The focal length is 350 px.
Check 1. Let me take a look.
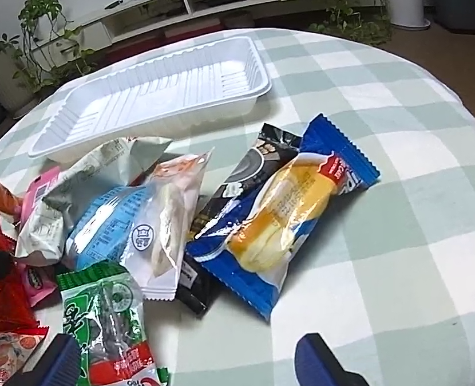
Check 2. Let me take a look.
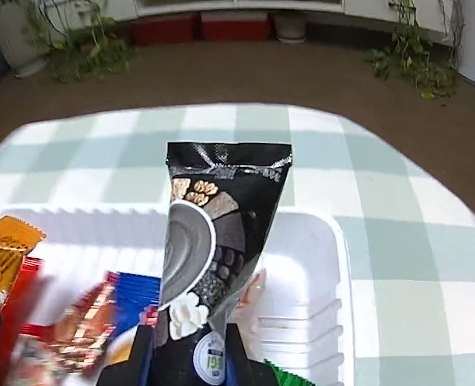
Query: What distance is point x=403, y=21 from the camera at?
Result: about 136.5 cm
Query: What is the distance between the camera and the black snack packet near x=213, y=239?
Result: about 10.8 cm
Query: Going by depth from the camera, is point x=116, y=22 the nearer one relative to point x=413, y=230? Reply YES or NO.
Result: NO
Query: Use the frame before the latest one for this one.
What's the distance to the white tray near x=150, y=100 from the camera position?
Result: about 43.0 cm
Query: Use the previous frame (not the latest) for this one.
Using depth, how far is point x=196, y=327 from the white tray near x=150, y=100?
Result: about 32.3 cm
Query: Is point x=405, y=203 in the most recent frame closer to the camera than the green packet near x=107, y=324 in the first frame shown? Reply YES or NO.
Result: NO
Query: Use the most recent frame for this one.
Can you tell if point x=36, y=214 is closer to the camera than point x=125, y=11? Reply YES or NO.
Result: YES
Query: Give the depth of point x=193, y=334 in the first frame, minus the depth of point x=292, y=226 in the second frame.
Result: -4.3 cm
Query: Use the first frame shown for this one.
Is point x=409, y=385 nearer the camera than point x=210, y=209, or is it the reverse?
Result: point x=409, y=385
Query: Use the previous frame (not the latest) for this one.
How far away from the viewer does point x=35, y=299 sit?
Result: about 20.9 cm
